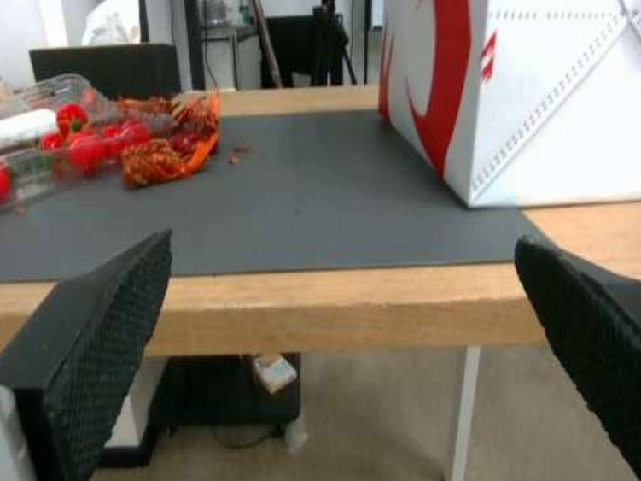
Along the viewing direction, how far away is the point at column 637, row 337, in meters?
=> 0.080 m
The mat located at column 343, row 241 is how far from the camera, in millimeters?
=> 260 mm
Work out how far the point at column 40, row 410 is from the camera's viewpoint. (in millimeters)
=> 66 mm
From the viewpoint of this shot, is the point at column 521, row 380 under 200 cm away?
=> yep
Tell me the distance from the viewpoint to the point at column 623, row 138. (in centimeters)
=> 28.6 cm
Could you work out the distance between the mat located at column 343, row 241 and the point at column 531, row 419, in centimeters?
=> 118.3 cm
